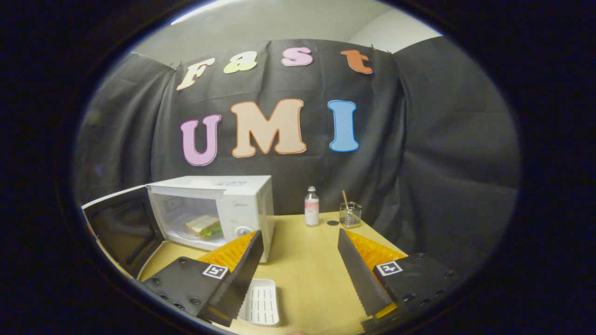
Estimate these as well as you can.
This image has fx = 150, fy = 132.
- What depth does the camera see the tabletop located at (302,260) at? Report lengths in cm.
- 36 cm
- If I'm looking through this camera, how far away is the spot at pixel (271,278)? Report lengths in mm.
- 275 mm
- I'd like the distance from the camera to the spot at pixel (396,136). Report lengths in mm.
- 694 mm
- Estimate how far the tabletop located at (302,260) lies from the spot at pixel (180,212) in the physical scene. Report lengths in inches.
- 21 in
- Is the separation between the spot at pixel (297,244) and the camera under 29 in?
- yep
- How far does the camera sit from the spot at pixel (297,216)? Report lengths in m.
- 0.71 m
